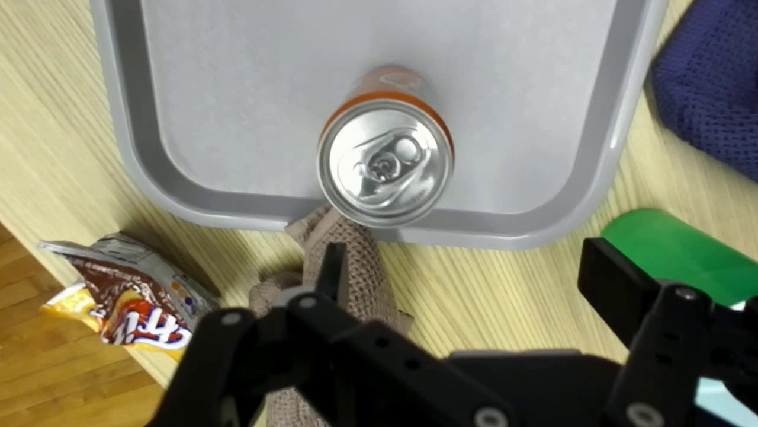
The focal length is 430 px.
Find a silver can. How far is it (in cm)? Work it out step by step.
Position in the image: (385, 143)
Edge pixels: (337, 109), (441, 194)
Apparent size = sqrt((441 - 337)^2 + (194 - 109)^2) = 134 px
Actual size ≈ 5.3 cm
Distance = focal length * actual size / apparent size = 430 * 5.3 / 134 = 17.0 cm
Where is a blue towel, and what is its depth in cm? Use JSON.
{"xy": [706, 64], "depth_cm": 24.2}
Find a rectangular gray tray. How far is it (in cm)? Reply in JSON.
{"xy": [233, 72], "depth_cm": 26.1}
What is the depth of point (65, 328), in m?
1.31
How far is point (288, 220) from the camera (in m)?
0.28
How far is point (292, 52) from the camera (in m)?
0.25
